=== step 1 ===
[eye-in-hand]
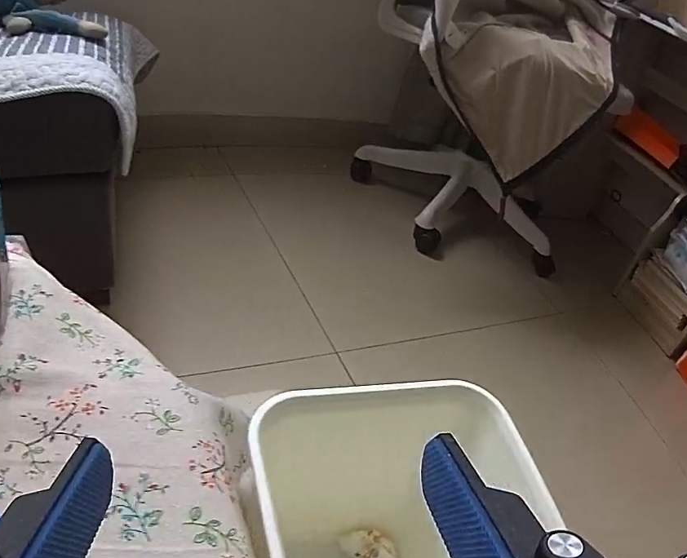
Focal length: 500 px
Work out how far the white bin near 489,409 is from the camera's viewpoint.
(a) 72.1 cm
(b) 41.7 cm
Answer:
(b)
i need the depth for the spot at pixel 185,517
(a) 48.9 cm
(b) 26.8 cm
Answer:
(b)
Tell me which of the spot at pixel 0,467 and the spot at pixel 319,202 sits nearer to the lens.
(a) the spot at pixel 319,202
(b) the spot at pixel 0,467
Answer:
(b)
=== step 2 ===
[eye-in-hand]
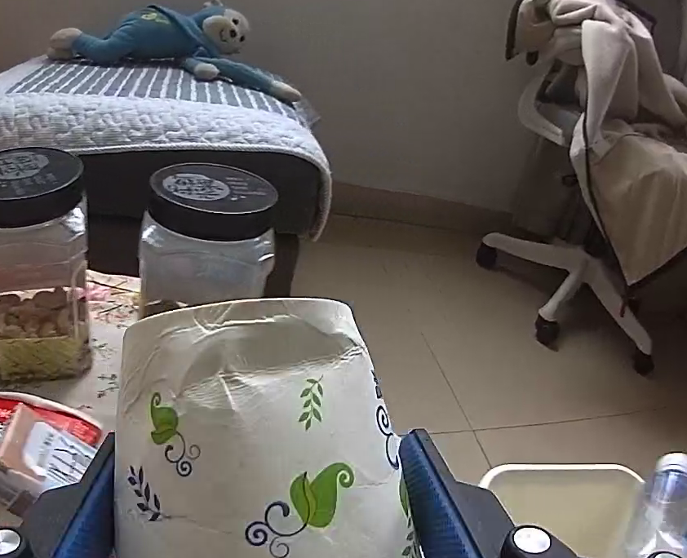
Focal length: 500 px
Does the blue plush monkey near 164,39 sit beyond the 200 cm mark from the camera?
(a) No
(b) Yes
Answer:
(a)
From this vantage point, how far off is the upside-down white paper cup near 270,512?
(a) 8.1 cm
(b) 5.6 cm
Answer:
(a)
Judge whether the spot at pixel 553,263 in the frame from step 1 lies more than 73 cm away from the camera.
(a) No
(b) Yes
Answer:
(b)
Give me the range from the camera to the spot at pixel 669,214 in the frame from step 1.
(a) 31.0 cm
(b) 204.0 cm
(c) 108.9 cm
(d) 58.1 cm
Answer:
(c)
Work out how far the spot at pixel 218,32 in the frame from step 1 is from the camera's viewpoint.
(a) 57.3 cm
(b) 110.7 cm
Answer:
(b)
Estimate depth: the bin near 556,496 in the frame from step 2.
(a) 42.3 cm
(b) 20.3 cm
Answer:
(a)
